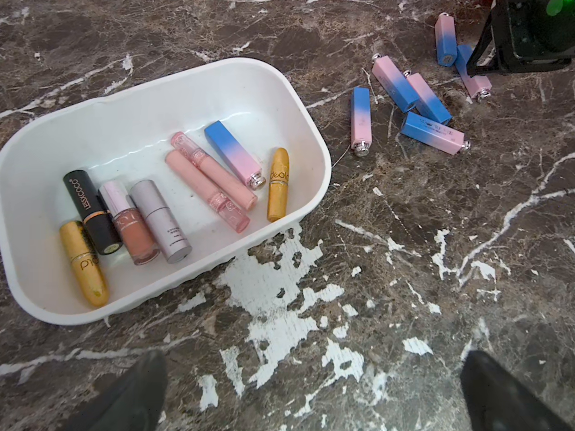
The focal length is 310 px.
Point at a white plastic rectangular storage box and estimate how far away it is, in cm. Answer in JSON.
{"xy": [107, 135], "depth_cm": 29.1}
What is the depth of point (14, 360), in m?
0.24
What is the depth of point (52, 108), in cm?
33.0
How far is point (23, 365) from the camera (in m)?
0.24
